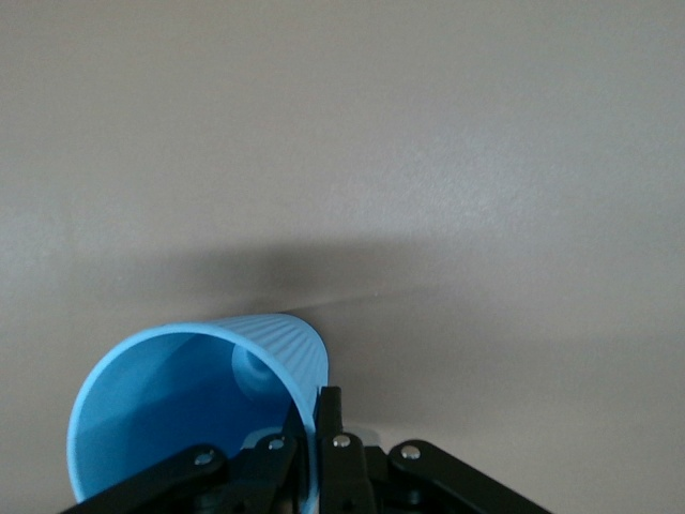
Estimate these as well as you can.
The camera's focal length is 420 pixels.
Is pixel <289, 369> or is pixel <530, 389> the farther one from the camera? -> Pixel <530, 389>
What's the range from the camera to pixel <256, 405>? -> 22.2 cm
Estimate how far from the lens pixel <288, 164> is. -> 22.3 cm
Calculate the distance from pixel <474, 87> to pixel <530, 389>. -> 16.2 cm
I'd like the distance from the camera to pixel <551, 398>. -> 22.0 cm
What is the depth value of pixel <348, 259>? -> 22.4 cm
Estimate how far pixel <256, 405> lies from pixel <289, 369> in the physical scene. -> 10.9 cm
